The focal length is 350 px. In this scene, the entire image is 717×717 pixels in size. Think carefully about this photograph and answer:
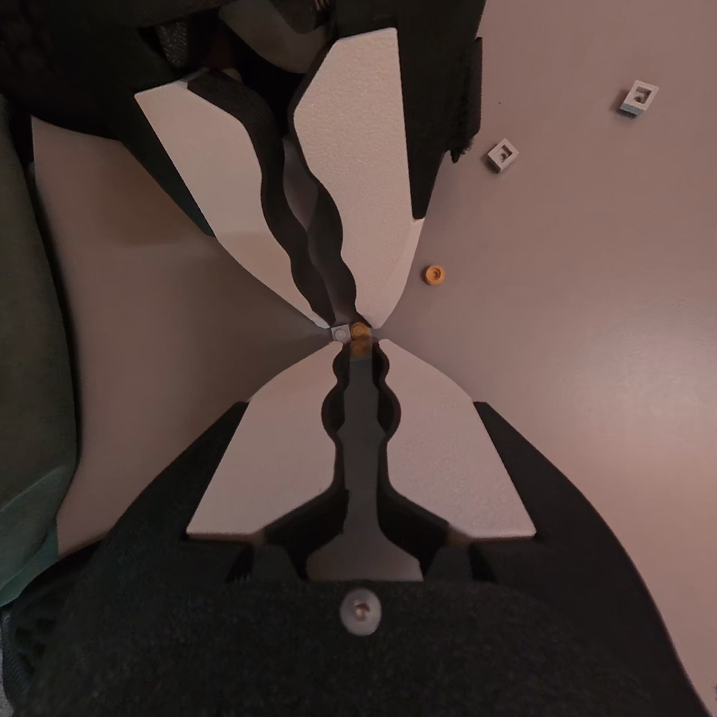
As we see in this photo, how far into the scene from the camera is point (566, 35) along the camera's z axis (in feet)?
0.429

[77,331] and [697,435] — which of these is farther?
[77,331]

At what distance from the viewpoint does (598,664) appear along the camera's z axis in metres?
0.043

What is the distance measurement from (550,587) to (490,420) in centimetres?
4.0

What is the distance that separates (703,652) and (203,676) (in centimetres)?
19.0

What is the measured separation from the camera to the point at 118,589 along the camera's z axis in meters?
0.055

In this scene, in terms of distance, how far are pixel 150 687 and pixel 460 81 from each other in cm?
11.3

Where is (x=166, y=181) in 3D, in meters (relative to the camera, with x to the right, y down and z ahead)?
(-0.056, -0.052, 0.104)

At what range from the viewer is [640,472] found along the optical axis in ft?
0.432

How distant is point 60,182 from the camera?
18.8 centimetres

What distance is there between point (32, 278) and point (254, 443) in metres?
0.175

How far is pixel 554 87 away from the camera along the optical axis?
0.133 meters

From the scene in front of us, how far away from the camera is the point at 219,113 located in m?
0.088

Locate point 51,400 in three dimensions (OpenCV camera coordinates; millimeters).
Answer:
(-156, 22, 178)

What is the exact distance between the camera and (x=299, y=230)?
0.123m

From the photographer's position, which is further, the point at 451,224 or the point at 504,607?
the point at 451,224

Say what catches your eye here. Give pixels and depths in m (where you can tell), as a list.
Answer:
- plate (339, 334)
- loose gold round stud (434, 275): 0.144 m

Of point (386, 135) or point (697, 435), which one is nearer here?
point (386, 135)
